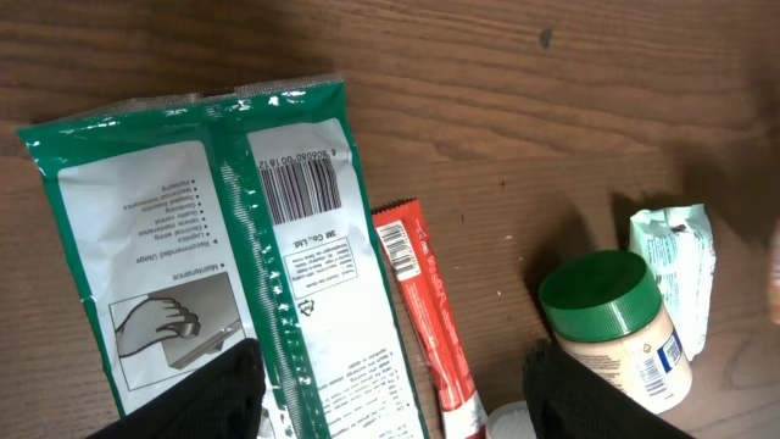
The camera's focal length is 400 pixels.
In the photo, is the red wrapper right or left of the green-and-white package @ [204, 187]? right
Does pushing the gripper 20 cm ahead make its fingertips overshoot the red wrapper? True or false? true
